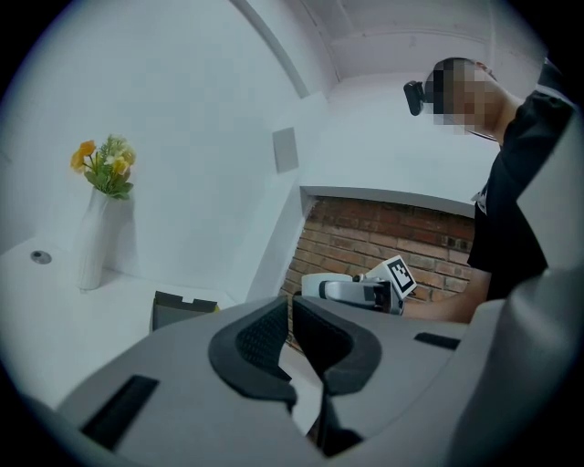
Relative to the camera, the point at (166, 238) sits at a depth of 38 cm.
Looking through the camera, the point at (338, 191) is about 62 cm away.
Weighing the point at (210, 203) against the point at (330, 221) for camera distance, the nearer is the point at (210, 203).
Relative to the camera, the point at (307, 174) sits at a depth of 70 cm.
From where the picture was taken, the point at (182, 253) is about 44 cm away.
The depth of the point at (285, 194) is 65 cm.
